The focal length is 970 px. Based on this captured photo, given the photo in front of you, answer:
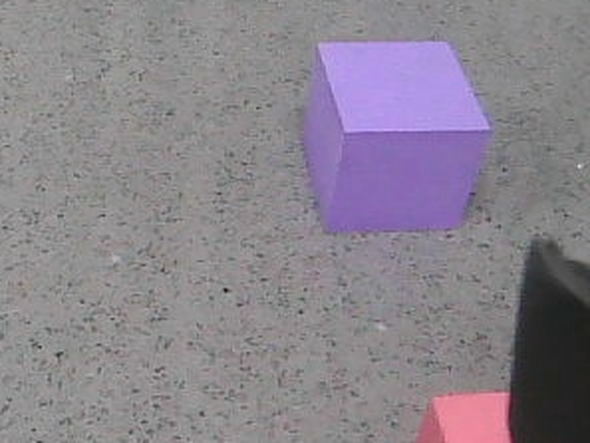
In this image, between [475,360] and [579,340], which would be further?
[475,360]

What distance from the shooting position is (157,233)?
42.4 centimetres

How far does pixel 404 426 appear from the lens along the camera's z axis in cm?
37.3

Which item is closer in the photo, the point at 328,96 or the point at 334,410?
the point at 334,410

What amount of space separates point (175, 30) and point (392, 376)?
0.238m

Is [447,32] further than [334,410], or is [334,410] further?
[447,32]

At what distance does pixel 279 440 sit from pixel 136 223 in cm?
11.7

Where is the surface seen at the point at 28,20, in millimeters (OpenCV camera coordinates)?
(-147, -110, 519)

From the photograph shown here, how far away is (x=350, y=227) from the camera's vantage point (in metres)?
0.435

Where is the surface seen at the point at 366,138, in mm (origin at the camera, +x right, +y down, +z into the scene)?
(29, -34, 397)

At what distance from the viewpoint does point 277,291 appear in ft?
1.343

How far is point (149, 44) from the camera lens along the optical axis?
51.6 centimetres

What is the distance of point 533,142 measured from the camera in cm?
49.5

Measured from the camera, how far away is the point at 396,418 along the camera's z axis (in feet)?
1.230

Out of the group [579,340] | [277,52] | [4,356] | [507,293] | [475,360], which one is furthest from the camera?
[277,52]

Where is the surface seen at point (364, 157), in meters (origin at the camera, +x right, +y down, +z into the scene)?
(0.028, -0.026, 0.405)

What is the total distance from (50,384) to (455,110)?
0.639 feet

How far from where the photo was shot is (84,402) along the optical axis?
0.363m

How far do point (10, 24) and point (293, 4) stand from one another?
0.162 m

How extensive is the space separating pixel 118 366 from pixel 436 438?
0.127m

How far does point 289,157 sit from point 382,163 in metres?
0.070

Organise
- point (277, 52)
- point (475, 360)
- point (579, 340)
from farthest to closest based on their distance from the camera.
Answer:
point (277, 52) → point (475, 360) → point (579, 340)

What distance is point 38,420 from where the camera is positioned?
14.01 inches
